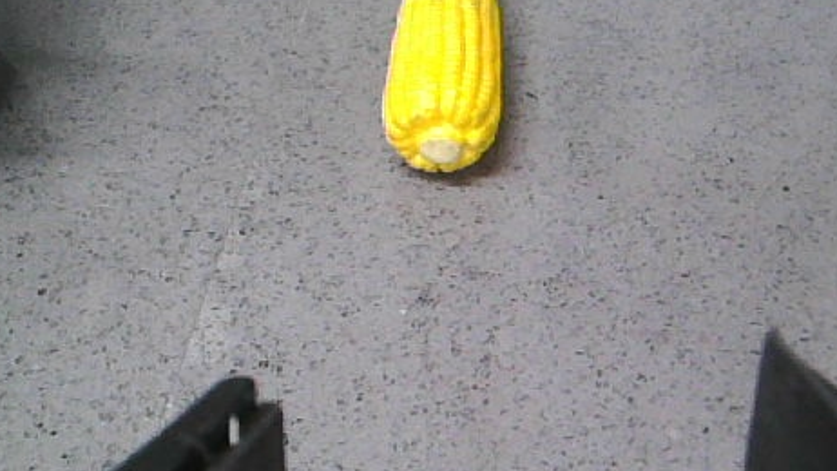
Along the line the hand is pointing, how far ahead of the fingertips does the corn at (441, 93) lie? Roughly 26.4 cm
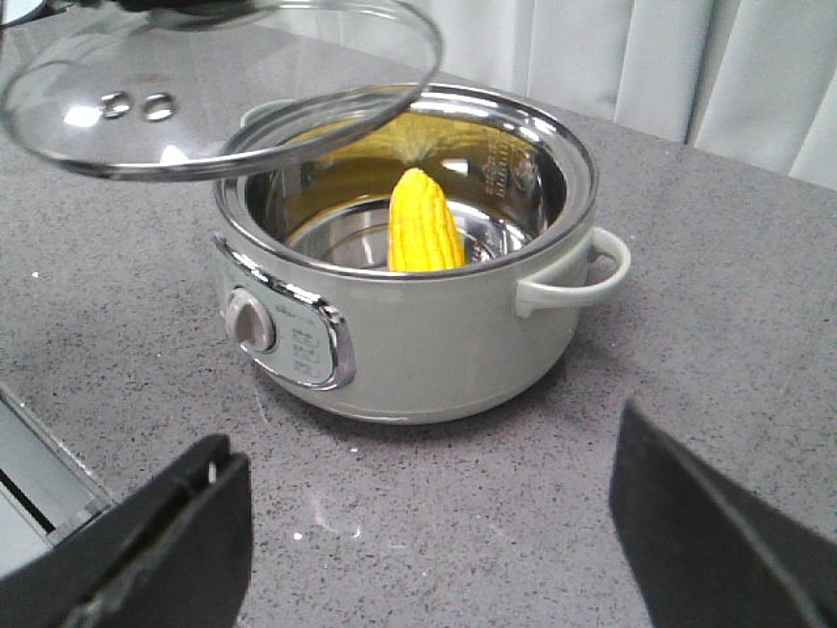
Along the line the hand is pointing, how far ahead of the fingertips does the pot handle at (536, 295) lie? Roughly 21.9 cm
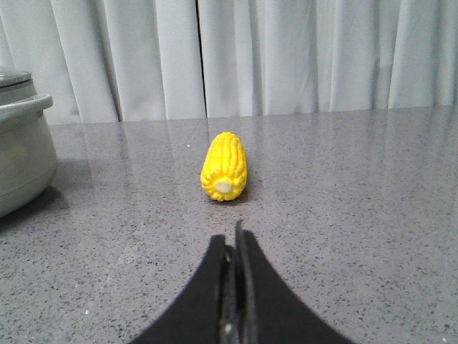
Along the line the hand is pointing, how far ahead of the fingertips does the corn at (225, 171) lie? Roughly 24.7 cm
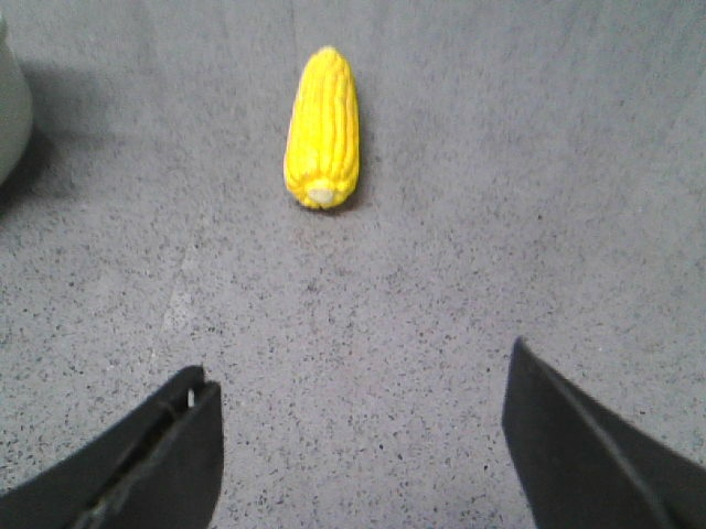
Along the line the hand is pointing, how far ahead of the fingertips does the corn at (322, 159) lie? Roughly 25.4 cm
